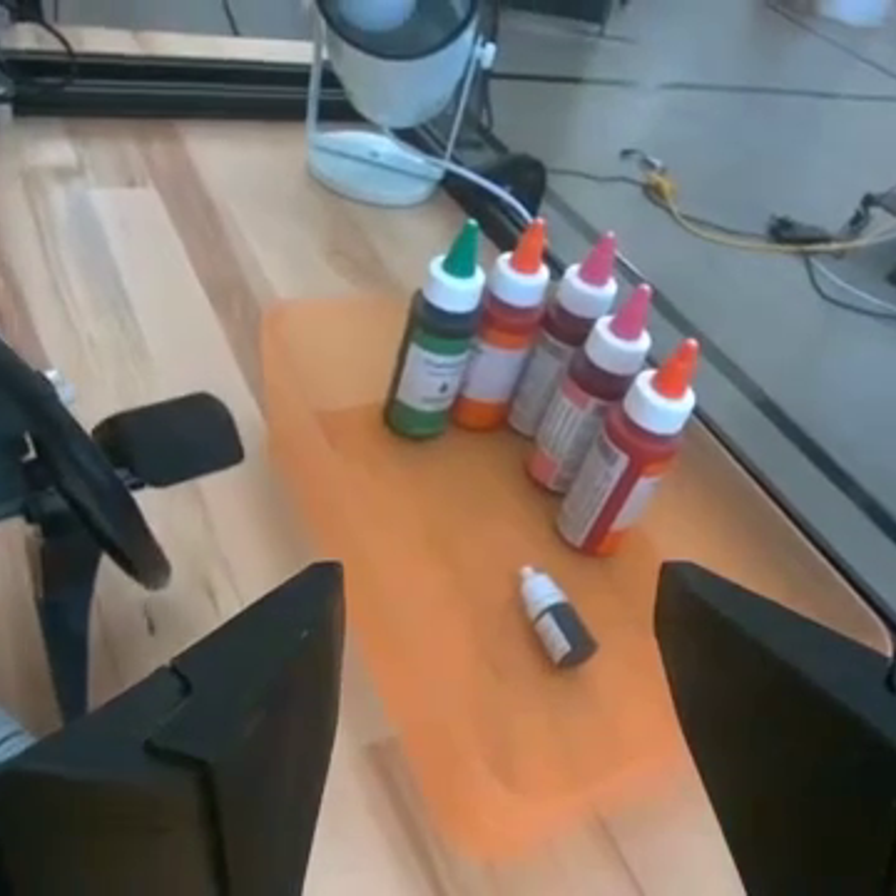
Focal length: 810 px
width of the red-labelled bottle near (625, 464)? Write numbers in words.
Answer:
thirty-one millimetres
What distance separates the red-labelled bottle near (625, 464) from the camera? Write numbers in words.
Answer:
three hundred fifty-seven millimetres
